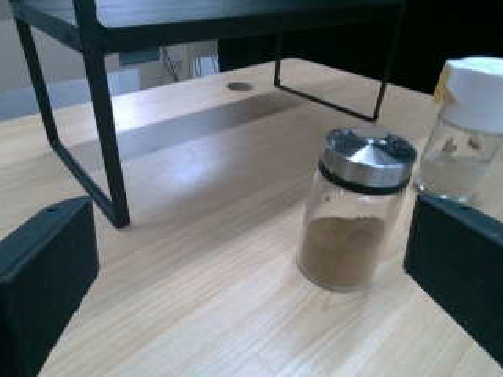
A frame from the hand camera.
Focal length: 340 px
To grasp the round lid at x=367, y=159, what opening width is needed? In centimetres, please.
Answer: 5.3cm wide.
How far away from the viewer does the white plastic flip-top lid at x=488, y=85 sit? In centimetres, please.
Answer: Approximately 28.6cm.
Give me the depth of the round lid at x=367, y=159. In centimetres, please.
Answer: It's 21.3cm away.
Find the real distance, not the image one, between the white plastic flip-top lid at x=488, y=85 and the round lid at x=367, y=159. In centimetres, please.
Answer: roughly 16.9cm
